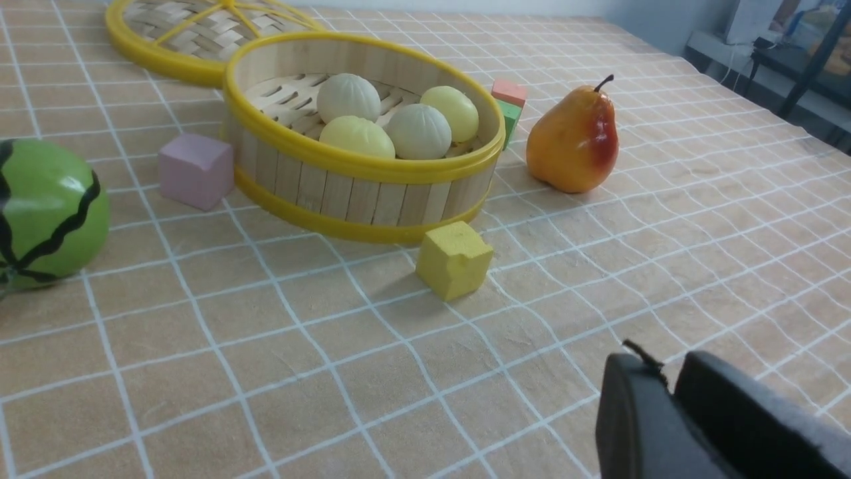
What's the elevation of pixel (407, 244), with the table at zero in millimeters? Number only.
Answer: 0
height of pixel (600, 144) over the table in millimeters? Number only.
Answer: 60
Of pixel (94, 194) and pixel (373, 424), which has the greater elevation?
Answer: pixel (94, 194)
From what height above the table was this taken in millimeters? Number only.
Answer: 254
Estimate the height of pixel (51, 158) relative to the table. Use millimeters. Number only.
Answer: 70
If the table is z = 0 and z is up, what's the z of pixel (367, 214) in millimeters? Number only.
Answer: 20
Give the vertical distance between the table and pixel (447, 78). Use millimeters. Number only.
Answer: 61
